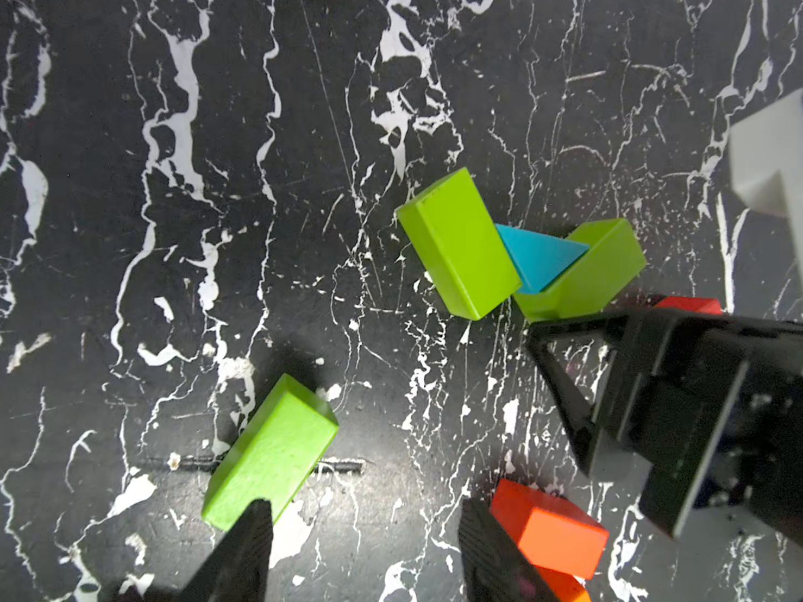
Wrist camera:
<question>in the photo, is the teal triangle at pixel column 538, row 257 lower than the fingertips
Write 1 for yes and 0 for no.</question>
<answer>0.</answer>
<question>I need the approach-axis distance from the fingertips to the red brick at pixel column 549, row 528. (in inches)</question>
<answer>2.5 in ahead.</answer>
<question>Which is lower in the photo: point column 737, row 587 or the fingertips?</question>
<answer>Point column 737, row 587 is lower in the photo.</answer>
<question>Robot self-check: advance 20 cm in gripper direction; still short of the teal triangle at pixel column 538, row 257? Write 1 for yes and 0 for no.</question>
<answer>0</answer>
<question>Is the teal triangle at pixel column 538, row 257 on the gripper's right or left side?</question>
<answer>Right, as far as I can tell.</answer>
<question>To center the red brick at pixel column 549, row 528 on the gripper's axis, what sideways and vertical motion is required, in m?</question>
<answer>The in-plane displacement from the gripper axis to the red brick at pixel column 549, row 528 amounts to 0.096 m right and 0.095 m down.</answer>
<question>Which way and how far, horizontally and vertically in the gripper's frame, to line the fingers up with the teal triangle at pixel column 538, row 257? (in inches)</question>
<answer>It's 3.2 in right and 1.2 in up in the gripper's frame.</answer>
